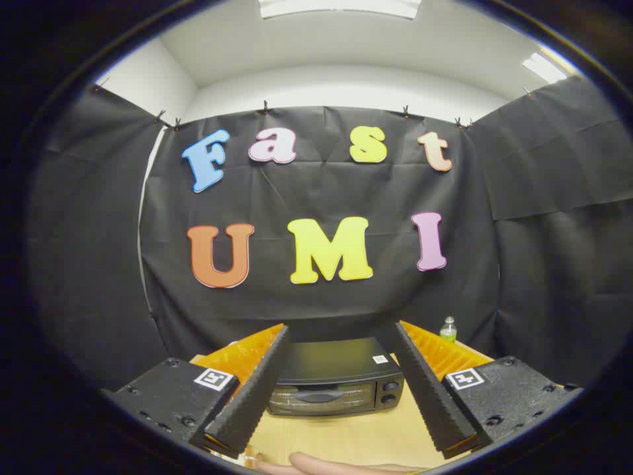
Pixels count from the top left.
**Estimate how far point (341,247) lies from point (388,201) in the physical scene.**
Around 33.4cm, point to point.

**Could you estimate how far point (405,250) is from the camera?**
Estimated at 87.7cm.

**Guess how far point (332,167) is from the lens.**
Point (332,167) sits about 96.5cm away.

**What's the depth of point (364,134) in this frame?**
The depth is 101.1cm.

